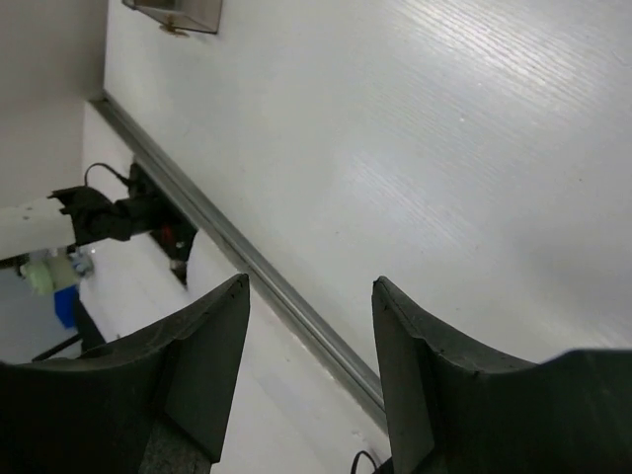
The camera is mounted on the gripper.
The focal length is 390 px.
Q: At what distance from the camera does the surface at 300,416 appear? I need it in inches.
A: 21.3 inches.
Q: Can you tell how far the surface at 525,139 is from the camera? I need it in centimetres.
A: 28.5 centimetres.
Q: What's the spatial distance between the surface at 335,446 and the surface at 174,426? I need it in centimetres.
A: 49.5 centimetres.
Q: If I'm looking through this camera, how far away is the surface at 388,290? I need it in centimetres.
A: 12.3 centimetres.
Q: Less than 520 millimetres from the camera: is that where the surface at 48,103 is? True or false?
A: False.
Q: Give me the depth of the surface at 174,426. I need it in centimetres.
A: 7.8 centimetres.
